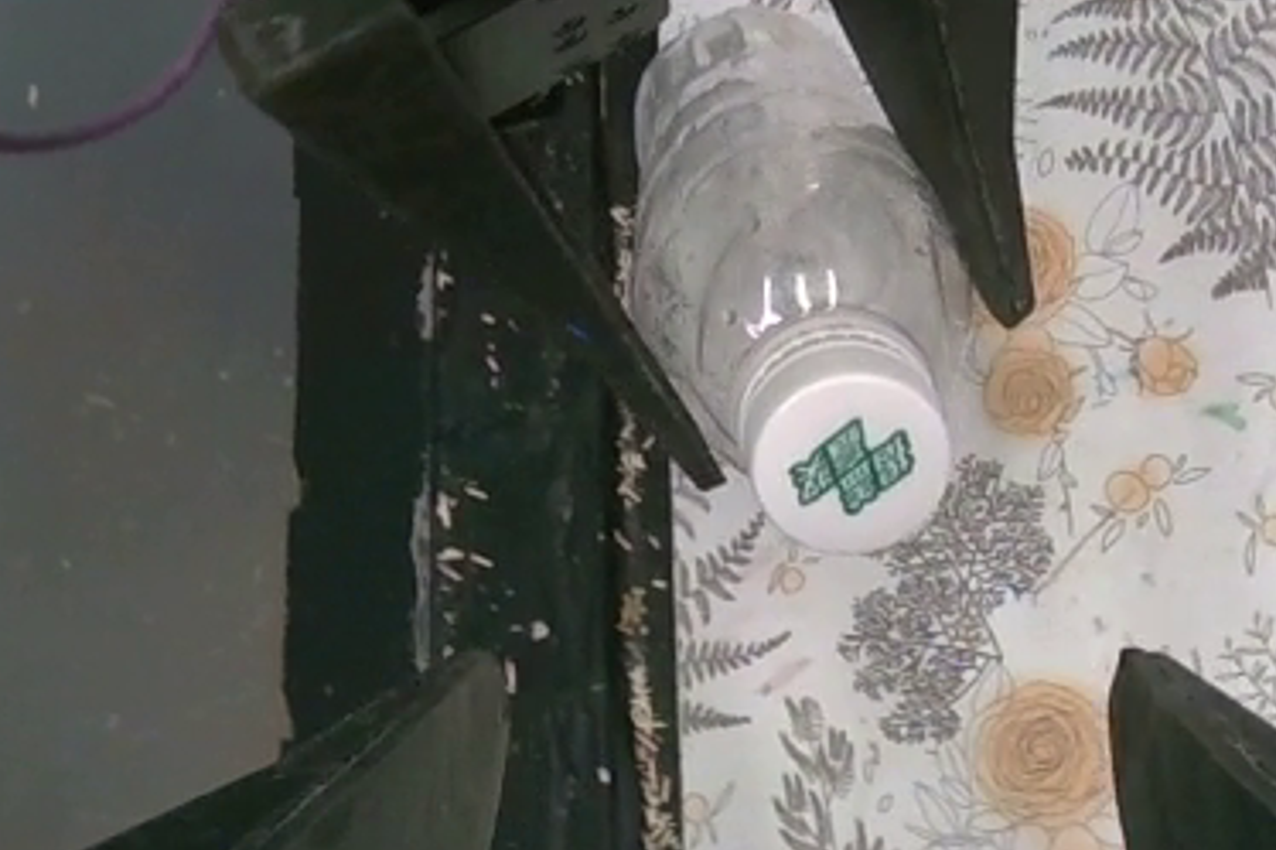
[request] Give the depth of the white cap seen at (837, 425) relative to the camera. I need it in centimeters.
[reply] 18.7cm.
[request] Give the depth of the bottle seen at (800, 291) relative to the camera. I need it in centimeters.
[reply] 21.3cm.
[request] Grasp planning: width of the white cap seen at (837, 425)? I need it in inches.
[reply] 1.1in.
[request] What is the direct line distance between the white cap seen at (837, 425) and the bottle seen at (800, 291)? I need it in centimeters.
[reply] 3.5cm.
